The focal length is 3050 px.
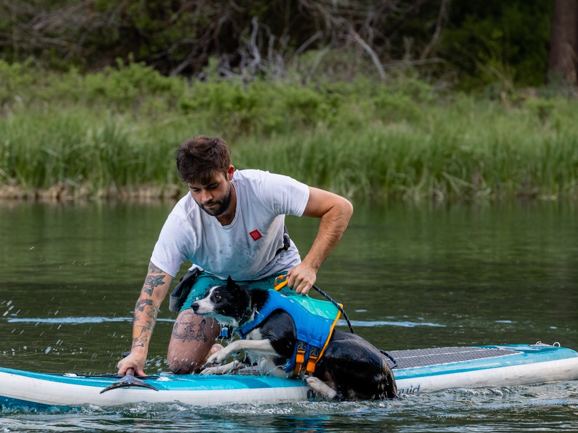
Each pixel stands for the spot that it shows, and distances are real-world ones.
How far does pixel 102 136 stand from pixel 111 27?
28.1 metres

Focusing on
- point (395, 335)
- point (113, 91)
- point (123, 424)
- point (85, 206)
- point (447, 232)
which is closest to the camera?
point (123, 424)

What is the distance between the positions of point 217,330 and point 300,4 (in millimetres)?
55812

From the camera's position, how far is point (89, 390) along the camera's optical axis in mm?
14470

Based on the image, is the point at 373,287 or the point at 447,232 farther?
the point at 447,232

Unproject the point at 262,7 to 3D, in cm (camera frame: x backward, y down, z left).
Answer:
(-7171, -491, 62)

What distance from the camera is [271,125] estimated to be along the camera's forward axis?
51.1m

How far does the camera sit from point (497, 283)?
25.9m

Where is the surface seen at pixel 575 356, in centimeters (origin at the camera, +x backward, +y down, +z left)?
(-1670, 76, -157)

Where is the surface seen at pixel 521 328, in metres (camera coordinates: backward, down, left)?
(-20.70, 0.76, -1.58)

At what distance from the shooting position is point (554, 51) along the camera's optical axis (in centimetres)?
6552

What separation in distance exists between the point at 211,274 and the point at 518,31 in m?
60.4

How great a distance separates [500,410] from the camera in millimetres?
15025

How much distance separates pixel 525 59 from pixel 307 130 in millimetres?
24907

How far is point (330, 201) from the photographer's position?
50.6 ft

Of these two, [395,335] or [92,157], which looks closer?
[395,335]

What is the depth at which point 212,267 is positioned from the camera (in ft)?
50.6

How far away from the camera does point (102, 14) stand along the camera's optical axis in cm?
7303

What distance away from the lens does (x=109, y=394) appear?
1444cm

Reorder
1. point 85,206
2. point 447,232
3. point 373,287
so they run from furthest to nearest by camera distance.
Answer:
point 85,206 > point 447,232 > point 373,287

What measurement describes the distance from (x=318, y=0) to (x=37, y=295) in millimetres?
48829

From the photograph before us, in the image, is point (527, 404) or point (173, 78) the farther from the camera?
point (173, 78)

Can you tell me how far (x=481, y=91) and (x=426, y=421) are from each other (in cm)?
5575
